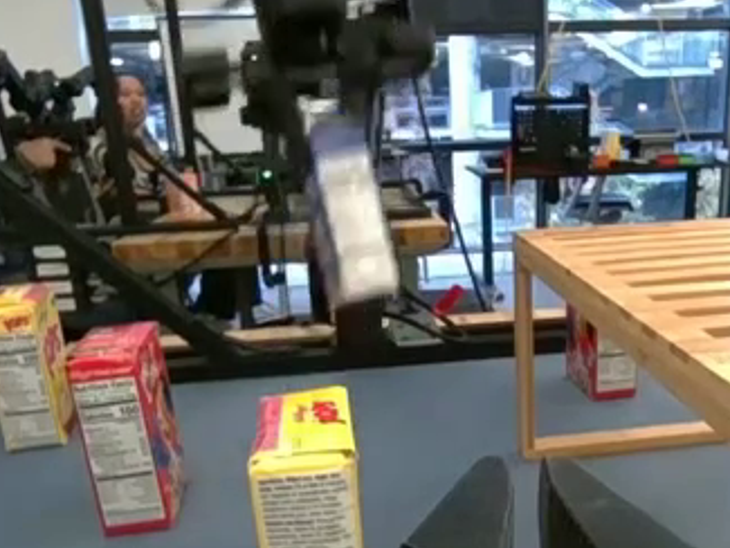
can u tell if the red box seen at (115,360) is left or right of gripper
left
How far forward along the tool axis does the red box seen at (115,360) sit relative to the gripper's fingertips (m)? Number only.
0.314
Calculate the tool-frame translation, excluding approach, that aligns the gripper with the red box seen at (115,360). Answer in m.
0.220 left and 0.087 down
